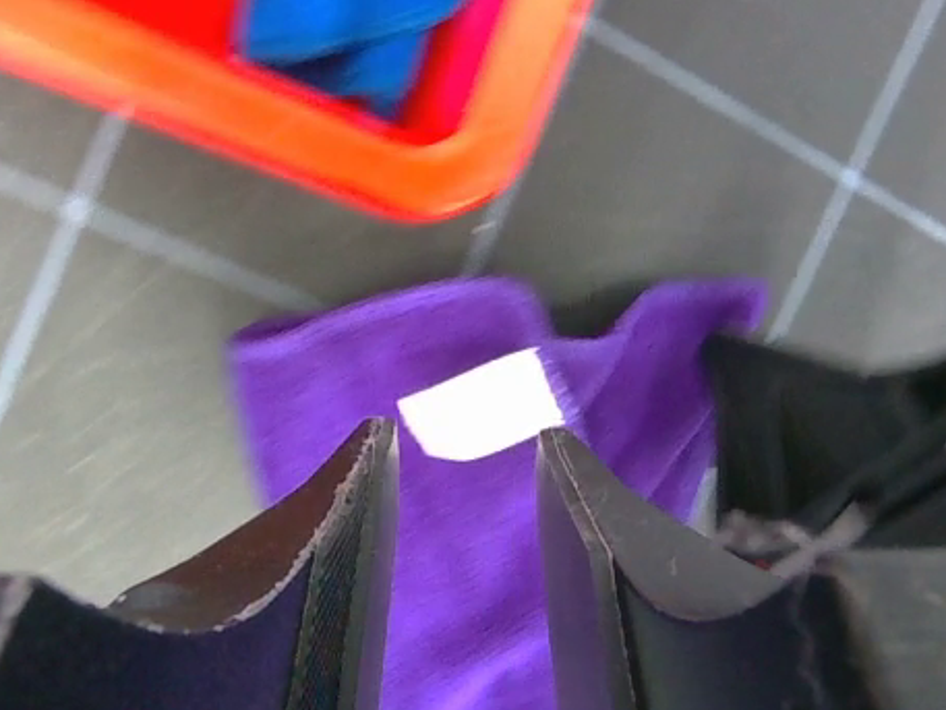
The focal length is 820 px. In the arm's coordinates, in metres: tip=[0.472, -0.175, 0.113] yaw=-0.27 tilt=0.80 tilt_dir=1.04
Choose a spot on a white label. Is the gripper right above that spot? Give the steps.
White label: at (483, 404)
Going straight down, the gripper lands at: (395, 382)
Offset right in the image: about 0.021 m
Offset up in the image: about -0.005 m
Image right, in the arm's axes = (cos(yaw), sin(yaw)) = (cos(-0.27), sin(-0.27)) = (0.964, -0.267)
Image up, in the arm's axes = (-sin(yaw), cos(yaw)) = (0.267, 0.964)
Move = offset right * image right + offset up * image up = 0.021 * (0.964, -0.267) + (-0.005) * (0.267, 0.964) = (0.019, -0.010) m
Goal = tip + move = (0.472, -0.175) + (0.019, -0.010) = (0.491, -0.185) m
Distance to move = sqrt(0.019^2 + (-0.010)^2) = 0.021 m
Lined up (within 0.02 m)? 0.021 >= 0.02, so no
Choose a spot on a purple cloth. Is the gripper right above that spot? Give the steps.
Purple cloth: at (473, 634)
Going straight down, the gripper lands at: (395, 382)
Offset right in the image: about 0.024 m
Offset up in the image: about -0.080 m
Image right, in the arm's axes = (cos(yaw), sin(yaw)) = (cos(-0.27), sin(-0.27)) = (0.964, -0.267)
Image up, in the arm's axes = (-sin(yaw), cos(yaw)) = (0.267, 0.964)
Move = offset right * image right + offset up * image up = 0.024 * (0.964, -0.267) + (-0.080) * (0.267, 0.964) = (0.002, -0.084) m
Goal = tip + move = (0.472, -0.175) + (0.002, -0.084) = (0.474, -0.259) m
Distance to move = sqrt(0.002^2 + (-0.084)^2) = 0.084 m
Lined up (within 0.02 m)? 0.084 >= 0.02, so no
